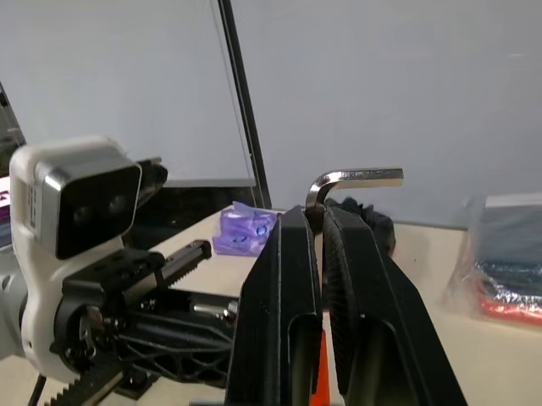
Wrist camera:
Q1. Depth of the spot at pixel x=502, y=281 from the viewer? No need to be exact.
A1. Approximately 40 centimeters.

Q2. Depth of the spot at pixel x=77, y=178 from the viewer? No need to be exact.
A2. Approximately 13 centimeters.

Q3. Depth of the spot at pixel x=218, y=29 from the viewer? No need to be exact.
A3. Approximately 83 centimeters.

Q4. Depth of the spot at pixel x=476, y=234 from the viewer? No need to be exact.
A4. Approximately 45 centimeters.

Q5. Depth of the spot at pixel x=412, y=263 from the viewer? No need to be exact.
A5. Approximately 51 centimeters.

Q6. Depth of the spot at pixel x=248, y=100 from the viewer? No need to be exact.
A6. Approximately 86 centimeters.

